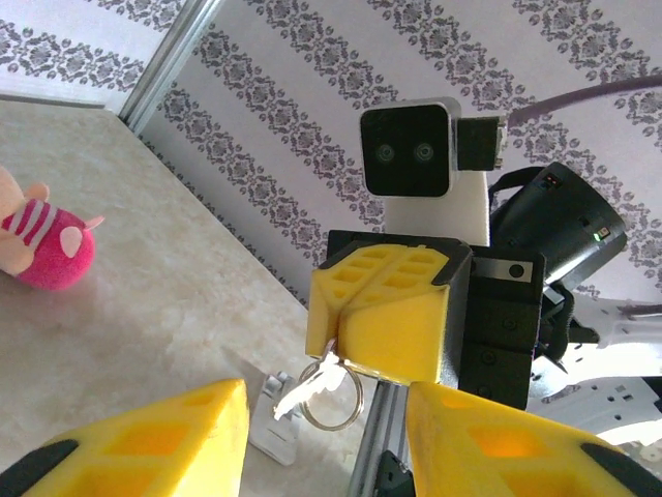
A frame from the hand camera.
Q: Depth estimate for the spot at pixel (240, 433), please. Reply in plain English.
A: Its depth is about 8.6cm.
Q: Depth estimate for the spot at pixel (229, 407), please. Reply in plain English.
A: Its depth is about 7.7cm.
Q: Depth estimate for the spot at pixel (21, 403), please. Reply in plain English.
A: Its depth is about 32.7cm.
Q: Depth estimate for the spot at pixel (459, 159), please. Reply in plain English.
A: Its depth is about 18.2cm.
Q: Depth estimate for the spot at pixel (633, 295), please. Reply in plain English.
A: Its depth is about 66.0cm.
